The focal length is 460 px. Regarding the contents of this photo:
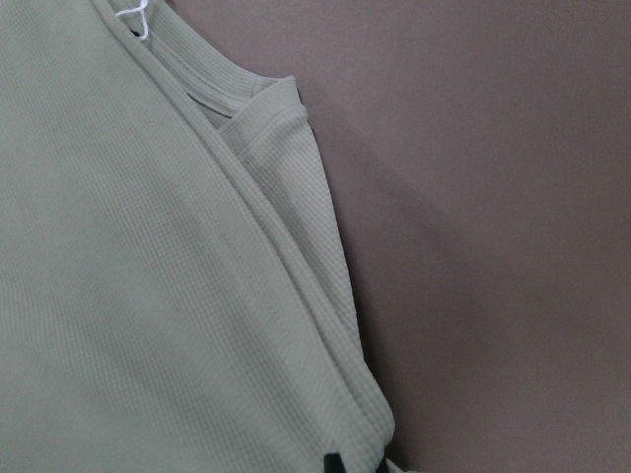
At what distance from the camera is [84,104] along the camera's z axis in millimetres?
240

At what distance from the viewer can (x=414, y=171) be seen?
0.704ft

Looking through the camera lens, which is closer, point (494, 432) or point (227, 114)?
point (494, 432)

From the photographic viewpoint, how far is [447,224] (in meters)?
0.21

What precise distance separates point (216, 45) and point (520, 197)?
0.17 m

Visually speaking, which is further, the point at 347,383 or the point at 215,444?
the point at 215,444

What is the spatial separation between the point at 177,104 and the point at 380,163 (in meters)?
0.10

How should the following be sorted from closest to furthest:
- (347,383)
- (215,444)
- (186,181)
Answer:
(347,383)
(215,444)
(186,181)

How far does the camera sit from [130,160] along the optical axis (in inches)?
9.04

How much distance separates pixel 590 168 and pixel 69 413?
26.9cm

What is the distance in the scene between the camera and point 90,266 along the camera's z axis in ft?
0.75

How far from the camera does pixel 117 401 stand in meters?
0.21

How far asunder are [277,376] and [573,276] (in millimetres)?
136

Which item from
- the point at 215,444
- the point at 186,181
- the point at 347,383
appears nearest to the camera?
the point at 347,383

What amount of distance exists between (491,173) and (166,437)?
0.618 ft

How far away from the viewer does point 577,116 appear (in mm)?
206

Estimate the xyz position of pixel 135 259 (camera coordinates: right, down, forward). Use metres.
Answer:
(-0.088, 0.012, 0.221)

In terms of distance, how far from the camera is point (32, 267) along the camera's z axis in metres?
0.24

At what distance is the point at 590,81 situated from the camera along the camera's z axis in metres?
0.21

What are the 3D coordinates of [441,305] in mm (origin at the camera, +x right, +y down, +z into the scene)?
(57, 32, 208)

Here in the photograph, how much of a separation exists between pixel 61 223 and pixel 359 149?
6.23 inches

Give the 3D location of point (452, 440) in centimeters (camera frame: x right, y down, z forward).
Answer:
(6.0, 9.1, 20.2)

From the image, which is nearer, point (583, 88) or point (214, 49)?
point (583, 88)
